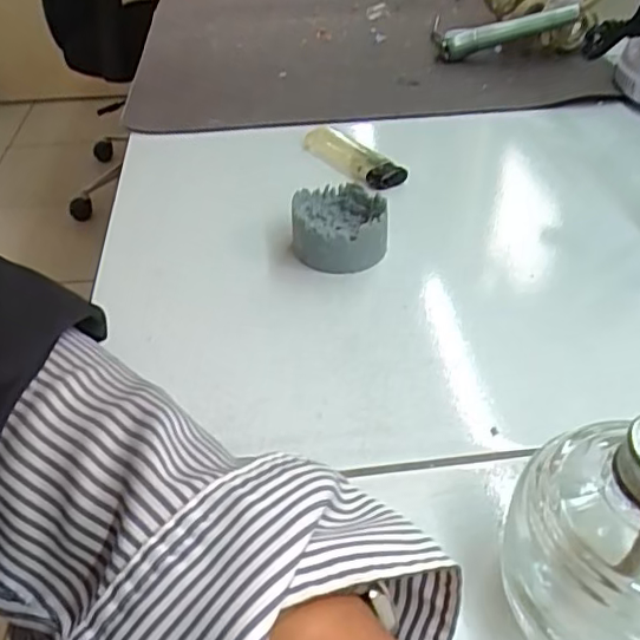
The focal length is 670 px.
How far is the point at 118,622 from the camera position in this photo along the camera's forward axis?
0.492ft

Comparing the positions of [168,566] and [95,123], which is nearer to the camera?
[168,566]

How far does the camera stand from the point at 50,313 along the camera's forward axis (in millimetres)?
231

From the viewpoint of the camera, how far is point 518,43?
535 millimetres

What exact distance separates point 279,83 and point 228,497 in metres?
0.459

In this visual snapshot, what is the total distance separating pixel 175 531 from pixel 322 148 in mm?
320

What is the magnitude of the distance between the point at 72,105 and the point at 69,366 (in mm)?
1950

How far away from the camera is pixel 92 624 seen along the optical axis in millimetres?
152

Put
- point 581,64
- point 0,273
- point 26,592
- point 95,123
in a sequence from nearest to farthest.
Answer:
point 26,592, point 0,273, point 581,64, point 95,123

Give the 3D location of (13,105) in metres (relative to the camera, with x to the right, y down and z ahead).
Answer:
(-0.952, -0.666, 2.083)

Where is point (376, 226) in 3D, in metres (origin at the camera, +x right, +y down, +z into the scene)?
(0.028, -0.046, 0.330)

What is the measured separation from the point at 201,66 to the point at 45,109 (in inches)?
66.28

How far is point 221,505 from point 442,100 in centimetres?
45.0

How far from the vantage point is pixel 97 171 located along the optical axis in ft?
6.436

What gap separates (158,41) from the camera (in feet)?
2.191

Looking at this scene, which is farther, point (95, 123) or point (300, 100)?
point (95, 123)

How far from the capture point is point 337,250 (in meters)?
0.331

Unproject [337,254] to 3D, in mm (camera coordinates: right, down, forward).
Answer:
(8, -32, 332)

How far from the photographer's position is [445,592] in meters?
0.182

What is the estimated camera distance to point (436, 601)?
0.185 meters

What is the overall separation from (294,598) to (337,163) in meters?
0.320

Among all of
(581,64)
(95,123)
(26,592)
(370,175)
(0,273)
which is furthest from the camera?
(95,123)

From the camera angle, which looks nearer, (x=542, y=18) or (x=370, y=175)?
(x=370, y=175)
